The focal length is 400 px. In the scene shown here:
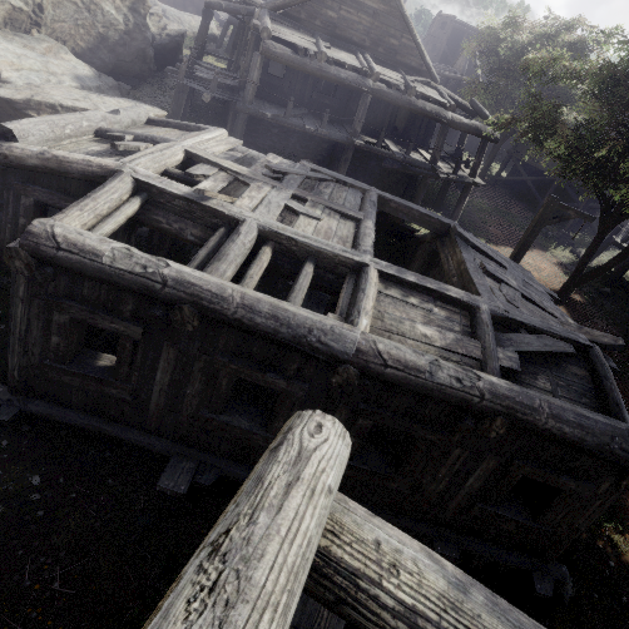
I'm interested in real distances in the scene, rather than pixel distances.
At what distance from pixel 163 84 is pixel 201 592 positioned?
26.3 metres

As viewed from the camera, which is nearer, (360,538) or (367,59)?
(360,538)

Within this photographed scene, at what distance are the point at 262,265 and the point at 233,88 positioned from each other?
527 inches

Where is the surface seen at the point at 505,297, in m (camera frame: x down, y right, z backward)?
(-0.36, 3.83, -7.75)

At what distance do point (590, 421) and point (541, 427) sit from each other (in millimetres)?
721

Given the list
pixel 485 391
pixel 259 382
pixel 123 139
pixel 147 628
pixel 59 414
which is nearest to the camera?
pixel 147 628

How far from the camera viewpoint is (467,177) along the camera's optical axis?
18907 mm

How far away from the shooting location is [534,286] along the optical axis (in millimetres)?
10004

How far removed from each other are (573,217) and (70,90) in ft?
52.7

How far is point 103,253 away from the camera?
17.1ft

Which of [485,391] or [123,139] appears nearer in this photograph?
[485,391]

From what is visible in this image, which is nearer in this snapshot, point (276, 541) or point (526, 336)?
point (276, 541)

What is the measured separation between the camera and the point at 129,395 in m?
6.27

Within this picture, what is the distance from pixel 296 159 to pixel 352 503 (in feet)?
61.0

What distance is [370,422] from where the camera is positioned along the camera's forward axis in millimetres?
5874

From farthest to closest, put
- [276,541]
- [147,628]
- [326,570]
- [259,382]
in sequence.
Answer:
[259,382] → [326,570] → [276,541] → [147,628]

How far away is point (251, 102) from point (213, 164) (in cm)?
824

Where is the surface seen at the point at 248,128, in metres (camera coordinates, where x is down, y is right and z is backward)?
(-8.41, -2.92, -17.65)

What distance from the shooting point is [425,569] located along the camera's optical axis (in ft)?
7.02

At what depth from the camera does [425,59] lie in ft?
57.1

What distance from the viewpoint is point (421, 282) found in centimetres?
705

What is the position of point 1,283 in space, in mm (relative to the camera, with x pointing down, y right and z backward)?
(-647, -6096, -8272)

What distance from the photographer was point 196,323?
5447mm
